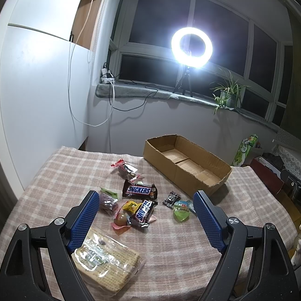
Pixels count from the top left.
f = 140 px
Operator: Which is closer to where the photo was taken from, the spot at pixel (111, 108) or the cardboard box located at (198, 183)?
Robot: cardboard box located at (198, 183)
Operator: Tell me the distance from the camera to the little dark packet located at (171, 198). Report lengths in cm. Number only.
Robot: 32.7
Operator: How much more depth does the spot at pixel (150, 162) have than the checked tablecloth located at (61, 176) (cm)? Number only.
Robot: 13.4
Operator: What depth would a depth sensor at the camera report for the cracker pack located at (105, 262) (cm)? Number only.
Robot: 15.0
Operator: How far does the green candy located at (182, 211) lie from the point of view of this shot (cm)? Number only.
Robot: 28.4
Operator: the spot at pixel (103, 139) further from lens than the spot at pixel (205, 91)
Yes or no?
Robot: no
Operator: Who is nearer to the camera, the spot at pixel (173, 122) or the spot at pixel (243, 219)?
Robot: spot at pixel (243, 219)
